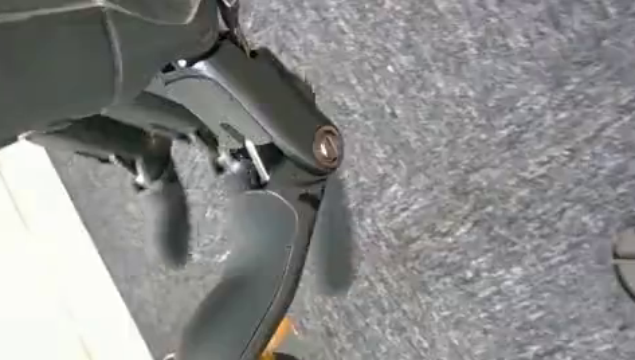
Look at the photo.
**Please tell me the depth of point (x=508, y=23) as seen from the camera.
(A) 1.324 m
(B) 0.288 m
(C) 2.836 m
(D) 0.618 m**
D

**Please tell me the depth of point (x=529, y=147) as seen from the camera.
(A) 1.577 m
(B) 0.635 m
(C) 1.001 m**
B

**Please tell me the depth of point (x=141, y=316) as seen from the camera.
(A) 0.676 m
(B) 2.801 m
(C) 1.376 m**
C

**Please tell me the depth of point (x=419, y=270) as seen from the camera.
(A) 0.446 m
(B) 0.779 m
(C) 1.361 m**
B

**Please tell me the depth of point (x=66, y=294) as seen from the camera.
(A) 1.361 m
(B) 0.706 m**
A

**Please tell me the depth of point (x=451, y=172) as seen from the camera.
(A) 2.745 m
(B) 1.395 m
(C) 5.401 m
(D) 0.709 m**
D

